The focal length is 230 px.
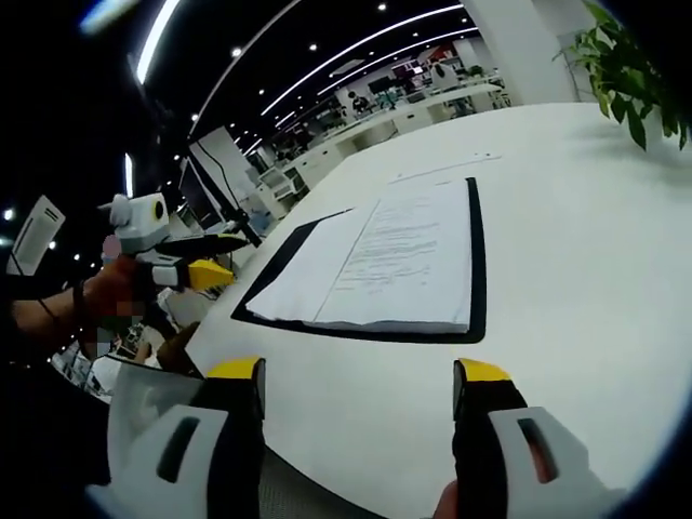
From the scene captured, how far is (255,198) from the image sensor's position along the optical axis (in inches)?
160.85

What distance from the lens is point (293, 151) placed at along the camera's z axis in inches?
182.83

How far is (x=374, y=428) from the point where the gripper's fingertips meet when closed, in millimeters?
83

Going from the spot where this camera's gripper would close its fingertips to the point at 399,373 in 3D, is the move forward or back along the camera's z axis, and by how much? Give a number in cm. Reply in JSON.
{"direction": "forward", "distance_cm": 6.1}

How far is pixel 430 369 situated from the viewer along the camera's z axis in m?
0.17

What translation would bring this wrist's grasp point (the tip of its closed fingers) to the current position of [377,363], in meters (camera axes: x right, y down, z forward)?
(0.019, 0.034, 0.080)

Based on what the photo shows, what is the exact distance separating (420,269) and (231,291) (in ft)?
1.72

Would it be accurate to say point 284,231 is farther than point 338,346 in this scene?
Yes

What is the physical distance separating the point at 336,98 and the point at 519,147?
5671mm

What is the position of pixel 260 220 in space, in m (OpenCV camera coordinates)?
(-1.663, -0.788, 3.736)

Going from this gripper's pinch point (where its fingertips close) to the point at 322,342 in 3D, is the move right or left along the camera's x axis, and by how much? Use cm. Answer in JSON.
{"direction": "left", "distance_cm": 4.2}

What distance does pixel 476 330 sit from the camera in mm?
176

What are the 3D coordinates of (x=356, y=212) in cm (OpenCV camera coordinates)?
(0.4, -11.4, 48.9)

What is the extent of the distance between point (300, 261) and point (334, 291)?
0.17 metres

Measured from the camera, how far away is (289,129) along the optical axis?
4.77 meters

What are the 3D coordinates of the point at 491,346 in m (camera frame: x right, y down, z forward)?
(0.115, 0.069, 0.158)

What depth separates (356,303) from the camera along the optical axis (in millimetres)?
271

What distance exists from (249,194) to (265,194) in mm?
971

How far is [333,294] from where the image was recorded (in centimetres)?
30.7

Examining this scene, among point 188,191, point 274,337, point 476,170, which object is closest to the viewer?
point 274,337

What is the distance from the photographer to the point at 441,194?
0.36 metres

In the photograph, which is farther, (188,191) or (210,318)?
(188,191)

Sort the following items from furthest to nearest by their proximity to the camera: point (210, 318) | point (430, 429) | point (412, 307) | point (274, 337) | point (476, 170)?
point (210, 318) → point (476, 170) → point (274, 337) → point (412, 307) → point (430, 429)

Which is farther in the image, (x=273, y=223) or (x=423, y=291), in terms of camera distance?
(x=273, y=223)

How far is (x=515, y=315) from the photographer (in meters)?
0.16

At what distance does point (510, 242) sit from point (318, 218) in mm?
485

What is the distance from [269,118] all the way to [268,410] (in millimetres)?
6198
